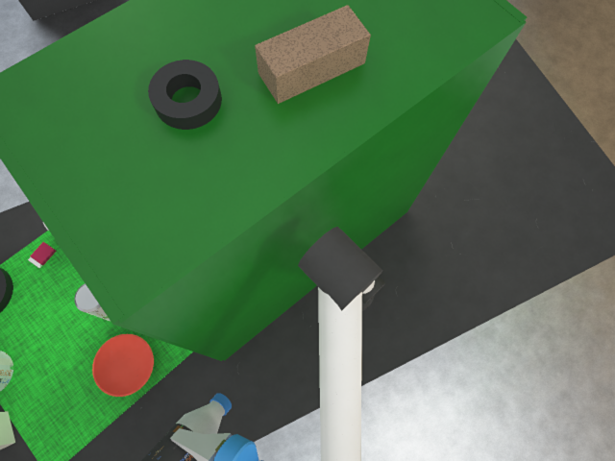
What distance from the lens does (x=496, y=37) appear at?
1.526ft

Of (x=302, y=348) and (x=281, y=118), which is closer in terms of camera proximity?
(x=281, y=118)

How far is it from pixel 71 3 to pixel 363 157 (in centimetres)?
226.8

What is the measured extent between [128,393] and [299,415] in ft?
1.052

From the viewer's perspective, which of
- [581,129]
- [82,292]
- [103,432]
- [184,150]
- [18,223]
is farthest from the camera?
[581,129]

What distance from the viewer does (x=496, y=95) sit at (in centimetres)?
109.4

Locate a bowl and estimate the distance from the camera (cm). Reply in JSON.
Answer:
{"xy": [123, 365], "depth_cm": 86.4}

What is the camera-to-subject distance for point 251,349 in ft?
2.901

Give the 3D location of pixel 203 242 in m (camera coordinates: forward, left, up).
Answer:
(0.386, 0.090, -0.010)

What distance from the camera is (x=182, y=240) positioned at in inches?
15.19

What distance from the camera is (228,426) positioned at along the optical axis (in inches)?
32.95

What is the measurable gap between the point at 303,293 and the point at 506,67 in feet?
2.536

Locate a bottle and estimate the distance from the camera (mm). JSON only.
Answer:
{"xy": [193, 424], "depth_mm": 594}

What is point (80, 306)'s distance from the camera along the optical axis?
77.0 centimetres

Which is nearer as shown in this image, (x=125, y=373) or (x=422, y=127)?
(x=422, y=127)

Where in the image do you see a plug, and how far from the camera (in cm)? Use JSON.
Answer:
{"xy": [41, 254], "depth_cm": 92.4}

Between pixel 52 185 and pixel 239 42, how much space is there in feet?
0.743

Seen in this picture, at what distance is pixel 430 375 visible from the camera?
1.624 meters

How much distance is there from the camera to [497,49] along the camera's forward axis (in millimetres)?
479

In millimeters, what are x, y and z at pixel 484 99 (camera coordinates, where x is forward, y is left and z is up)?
(1089, -431, 319)
